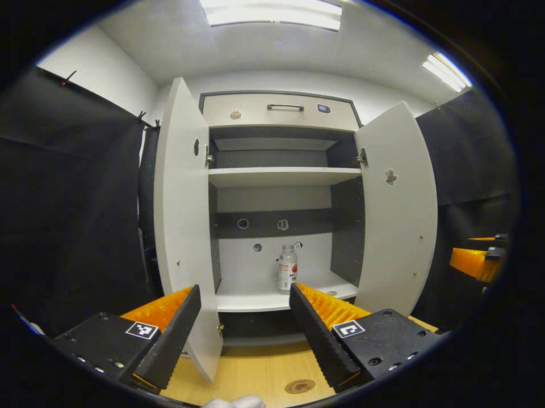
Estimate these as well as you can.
quick check: the surface at (x=168, y=267) or the surface at (x=325, y=169) closer to cam? The surface at (x=168, y=267)
how far between the surface at (x=98, y=153) and the surface at (x=202, y=145)
(Unit: centimetres) 67.8 cm
Camera-wise, the surface at (x=202, y=145) or the surface at (x=228, y=128), which is closer? The surface at (x=202, y=145)
Can you tell me which is farther away, the surface at (x=275, y=83) or the surface at (x=293, y=253)? The surface at (x=275, y=83)
